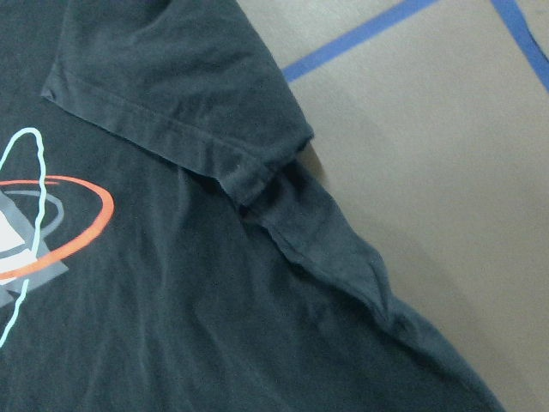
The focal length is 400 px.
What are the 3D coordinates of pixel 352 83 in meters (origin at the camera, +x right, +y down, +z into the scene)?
(0.043, -0.069, 0.225)

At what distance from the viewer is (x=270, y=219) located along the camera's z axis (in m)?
0.212

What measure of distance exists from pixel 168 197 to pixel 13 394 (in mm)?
170

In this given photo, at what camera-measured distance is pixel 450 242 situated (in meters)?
0.206

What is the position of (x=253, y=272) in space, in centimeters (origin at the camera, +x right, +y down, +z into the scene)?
(-1.2, 3.8, 22.4)

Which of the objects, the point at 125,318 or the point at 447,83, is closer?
the point at 447,83

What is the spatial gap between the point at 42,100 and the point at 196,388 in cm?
21.8

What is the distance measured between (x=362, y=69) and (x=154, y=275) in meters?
0.171

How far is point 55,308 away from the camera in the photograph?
0.259 m

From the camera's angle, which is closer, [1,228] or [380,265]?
[380,265]

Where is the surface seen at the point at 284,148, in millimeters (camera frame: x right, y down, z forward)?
(4, -28, 199)

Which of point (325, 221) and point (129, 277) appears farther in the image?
point (129, 277)

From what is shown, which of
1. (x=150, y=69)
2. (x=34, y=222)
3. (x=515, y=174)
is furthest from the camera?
(x=34, y=222)

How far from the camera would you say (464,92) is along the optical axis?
21.0 cm

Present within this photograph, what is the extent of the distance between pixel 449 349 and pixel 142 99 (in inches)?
8.67

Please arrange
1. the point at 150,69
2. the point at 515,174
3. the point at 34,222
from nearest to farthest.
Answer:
the point at 515,174 → the point at 150,69 → the point at 34,222

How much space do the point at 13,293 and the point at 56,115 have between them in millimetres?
126

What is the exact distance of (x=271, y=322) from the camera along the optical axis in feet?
0.716

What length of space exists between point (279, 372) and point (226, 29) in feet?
0.628

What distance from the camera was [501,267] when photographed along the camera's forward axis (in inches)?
7.83

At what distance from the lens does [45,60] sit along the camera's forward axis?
0.280m

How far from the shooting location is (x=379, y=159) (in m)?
0.218

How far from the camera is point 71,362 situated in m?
0.250
